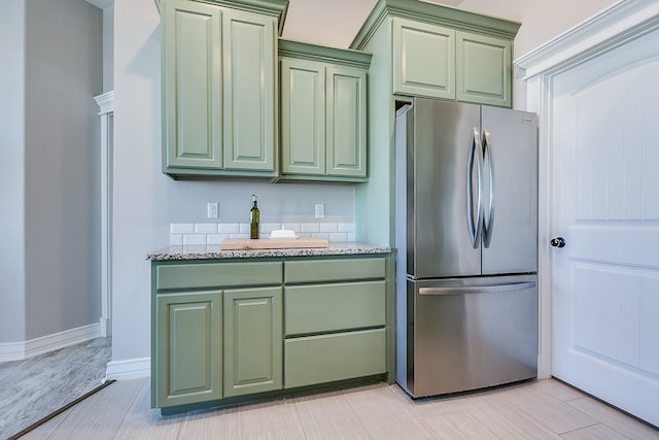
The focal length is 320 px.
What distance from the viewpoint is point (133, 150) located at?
2311 mm

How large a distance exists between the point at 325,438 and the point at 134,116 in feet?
7.98

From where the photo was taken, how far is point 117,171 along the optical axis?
2.29 meters

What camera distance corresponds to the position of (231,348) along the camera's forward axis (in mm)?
1856

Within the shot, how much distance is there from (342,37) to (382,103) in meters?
1.15

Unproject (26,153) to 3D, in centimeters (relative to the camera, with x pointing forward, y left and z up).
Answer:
(265, 253, 56)

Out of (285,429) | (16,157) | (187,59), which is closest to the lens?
(285,429)

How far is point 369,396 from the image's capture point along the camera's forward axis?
204 centimetres

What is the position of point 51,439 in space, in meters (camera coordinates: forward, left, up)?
(1.62, 1.41, -1.11)

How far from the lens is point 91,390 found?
2107 millimetres

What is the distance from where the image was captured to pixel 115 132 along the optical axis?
2.28 m

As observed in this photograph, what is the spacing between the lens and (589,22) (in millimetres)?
1796

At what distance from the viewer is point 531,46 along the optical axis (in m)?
2.28

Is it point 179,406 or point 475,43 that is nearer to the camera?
point 179,406

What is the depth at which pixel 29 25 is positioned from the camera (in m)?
2.69

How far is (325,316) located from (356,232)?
928 millimetres

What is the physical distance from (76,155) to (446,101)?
3297 mm

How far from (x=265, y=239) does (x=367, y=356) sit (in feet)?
3.52

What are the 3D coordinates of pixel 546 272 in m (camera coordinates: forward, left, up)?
(2.23, -1.52, -0.37)

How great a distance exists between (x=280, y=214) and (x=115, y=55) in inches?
64.9

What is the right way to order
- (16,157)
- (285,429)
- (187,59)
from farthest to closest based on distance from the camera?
(16,157), (187,59), (285,429)
